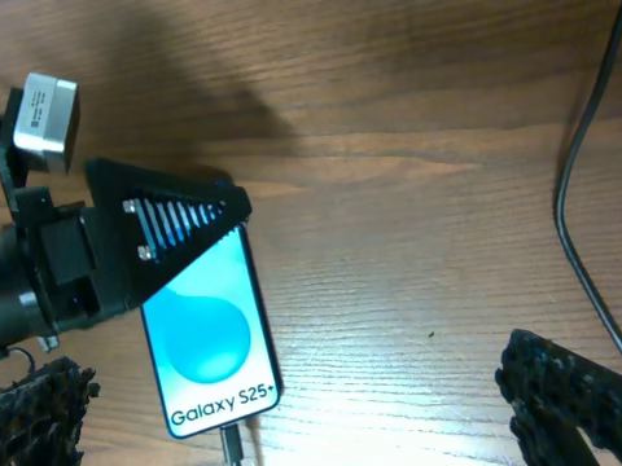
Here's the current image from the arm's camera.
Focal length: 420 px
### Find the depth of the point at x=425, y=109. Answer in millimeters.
264 mm

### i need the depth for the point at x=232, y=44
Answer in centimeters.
29.0 cm

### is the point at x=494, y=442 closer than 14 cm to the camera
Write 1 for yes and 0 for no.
0

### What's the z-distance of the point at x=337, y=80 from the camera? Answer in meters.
0.275 m

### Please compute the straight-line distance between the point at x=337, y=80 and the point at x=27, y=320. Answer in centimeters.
22.2 cm

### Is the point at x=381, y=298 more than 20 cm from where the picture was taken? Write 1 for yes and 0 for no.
1

